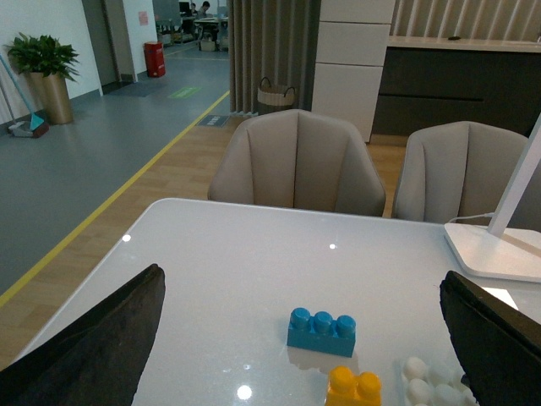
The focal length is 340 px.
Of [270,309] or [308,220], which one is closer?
[270,309]

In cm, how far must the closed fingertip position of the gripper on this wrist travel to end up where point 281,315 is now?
47.6

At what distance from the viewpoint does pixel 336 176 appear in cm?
89.9

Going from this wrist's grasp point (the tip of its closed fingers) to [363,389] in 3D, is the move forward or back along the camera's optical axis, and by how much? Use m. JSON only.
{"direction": "forward", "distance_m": 0.281}

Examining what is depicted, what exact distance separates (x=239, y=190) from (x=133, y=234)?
0.294 metres

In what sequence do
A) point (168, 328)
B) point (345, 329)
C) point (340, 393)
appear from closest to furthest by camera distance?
point (340, 393) → point (345, 329) → point (168, 328)

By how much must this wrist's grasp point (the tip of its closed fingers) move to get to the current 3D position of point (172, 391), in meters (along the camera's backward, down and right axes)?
(-0.336, 0.219, -0.136)

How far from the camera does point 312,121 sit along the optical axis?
871 mm

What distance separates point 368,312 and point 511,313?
0.515 meters

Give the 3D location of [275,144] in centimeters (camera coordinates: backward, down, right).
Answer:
(-88.2, -16.6, 1.4)

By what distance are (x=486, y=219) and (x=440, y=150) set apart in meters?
0.209

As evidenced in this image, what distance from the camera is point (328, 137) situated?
870 mm

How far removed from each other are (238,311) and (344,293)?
191mm

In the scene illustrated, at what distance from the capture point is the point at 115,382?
7.5 centimetres

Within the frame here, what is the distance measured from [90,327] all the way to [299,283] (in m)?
0.571

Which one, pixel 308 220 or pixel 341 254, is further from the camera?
pixel 308 220

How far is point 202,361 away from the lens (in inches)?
18.74

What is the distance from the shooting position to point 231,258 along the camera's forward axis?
26.95 inches

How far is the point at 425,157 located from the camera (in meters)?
0.878

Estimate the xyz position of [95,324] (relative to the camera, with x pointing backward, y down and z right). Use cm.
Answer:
(-7.2, 2.5, -3.8)

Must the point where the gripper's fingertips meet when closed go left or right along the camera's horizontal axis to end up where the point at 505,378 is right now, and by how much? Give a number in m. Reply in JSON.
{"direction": "right", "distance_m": 0.044}

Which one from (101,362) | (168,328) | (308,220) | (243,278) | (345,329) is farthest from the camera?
(308,220)

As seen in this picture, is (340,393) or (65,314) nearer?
(340,393)

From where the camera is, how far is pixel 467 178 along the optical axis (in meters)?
0.879

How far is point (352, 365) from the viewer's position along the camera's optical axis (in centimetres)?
47.2

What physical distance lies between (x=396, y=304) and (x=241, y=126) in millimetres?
571

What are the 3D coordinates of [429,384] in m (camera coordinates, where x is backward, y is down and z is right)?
(-0.433, 0.229, 0.207)
